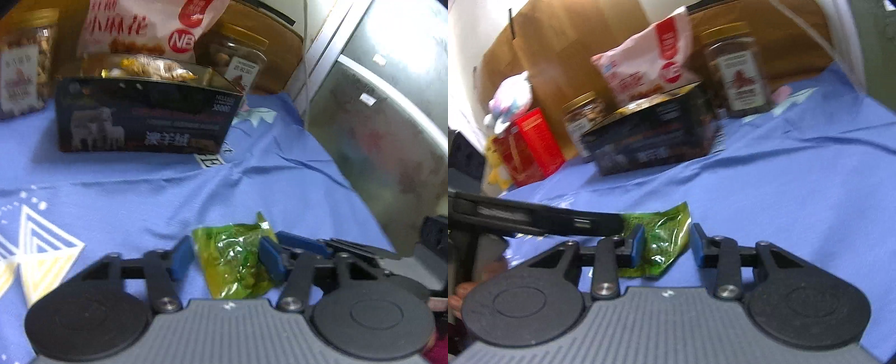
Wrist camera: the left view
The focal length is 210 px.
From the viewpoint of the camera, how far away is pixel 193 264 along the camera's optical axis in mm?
144

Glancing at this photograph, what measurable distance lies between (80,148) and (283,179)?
25.9 cm

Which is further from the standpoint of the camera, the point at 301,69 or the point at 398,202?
the point at 301,69

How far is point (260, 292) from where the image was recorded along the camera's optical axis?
0.143 meters

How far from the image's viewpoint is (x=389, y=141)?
1.228ft

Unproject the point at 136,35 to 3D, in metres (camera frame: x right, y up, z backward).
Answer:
(-0.129, 0.219, -0.209)

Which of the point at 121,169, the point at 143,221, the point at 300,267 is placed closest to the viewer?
the point at 300,267

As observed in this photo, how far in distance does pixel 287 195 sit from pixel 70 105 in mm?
269

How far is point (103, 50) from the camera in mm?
204

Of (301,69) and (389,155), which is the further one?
(301,69)

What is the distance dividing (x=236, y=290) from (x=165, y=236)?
0.221ft

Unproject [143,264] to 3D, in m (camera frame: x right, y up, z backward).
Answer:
(-0.040, -0.033, -0.086)

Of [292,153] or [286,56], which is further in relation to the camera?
[286,56]

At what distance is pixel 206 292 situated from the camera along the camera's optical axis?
135mm

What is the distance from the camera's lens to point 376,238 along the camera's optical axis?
304mm

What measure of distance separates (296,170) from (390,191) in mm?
291

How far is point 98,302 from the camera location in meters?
0.051

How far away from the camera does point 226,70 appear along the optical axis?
1.009 feet

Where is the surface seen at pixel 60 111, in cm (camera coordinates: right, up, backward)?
(-16.0, 7.6, -13.8)

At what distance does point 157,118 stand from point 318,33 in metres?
0.554

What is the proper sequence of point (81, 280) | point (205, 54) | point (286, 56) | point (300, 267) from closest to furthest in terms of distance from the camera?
point (81, 280), point (300, 267), point (205, 54), point (286, 56)

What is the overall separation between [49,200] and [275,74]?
55.0 cm

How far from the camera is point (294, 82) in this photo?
1.725 feet
